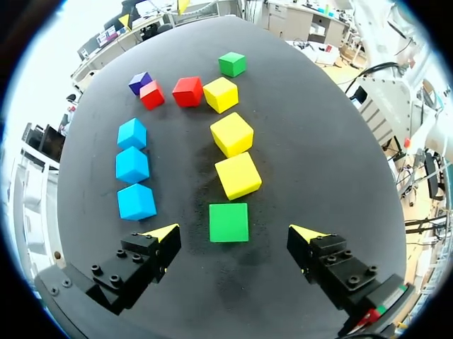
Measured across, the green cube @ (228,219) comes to 29mm.
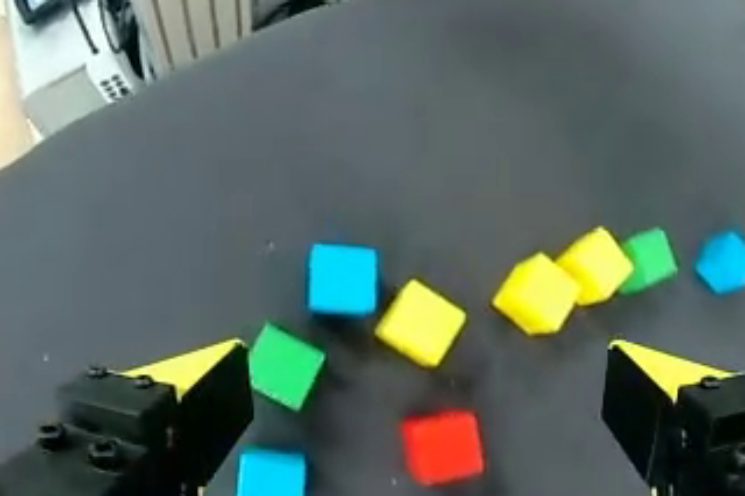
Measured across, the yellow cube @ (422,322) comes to 34mm.
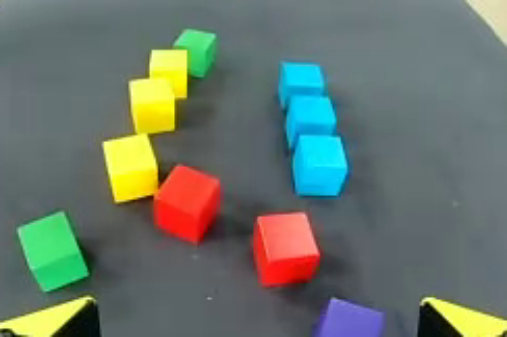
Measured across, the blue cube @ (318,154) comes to 36mm.
